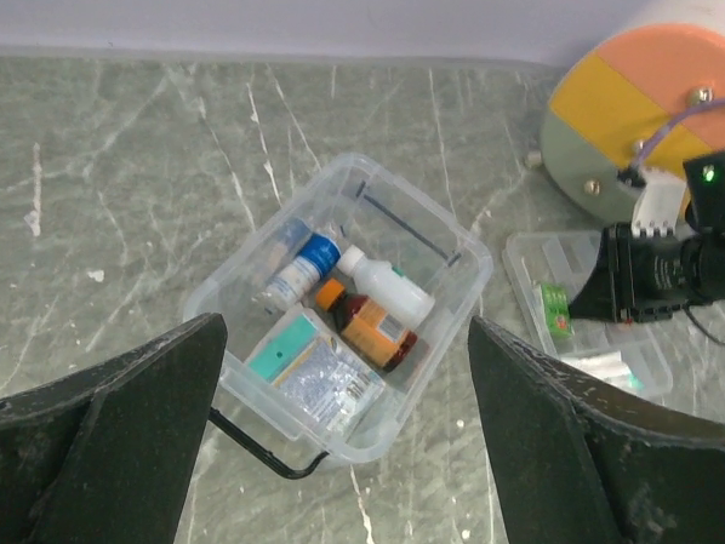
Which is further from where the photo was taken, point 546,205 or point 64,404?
point 546,205

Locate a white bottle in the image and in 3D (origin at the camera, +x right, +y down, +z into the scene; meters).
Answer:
[387, 286], at (0.024, 0.014, 0.453)

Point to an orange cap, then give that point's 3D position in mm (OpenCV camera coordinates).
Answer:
(330, 293), at (-30, 20, 440)

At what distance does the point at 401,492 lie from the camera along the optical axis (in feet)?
1.361

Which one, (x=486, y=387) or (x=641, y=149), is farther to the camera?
(x=641, y=149)

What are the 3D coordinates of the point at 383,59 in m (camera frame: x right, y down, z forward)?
(0.030, -0.302, 0.669)

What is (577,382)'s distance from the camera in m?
0.092

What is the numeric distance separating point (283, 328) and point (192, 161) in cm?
22.1

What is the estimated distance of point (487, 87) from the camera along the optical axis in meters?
0.713

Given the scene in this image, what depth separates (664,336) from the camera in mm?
592

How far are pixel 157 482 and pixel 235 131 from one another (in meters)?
0.489

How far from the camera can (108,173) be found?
1.533 ft

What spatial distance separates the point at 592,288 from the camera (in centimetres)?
49.9

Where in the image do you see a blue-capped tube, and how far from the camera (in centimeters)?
(302, 265), 44.9 centimeters

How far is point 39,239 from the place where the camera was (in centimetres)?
41.9

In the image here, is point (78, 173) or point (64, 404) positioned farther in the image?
point (78, 173)

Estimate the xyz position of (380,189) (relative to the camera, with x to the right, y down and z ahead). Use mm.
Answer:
(16, -75, 429)

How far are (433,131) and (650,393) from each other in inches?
16.36

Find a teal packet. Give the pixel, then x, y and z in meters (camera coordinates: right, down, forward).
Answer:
(280,348), at (-0.069, 0.064, 0.401)

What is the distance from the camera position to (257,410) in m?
0.306

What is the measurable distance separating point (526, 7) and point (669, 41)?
0.911ft
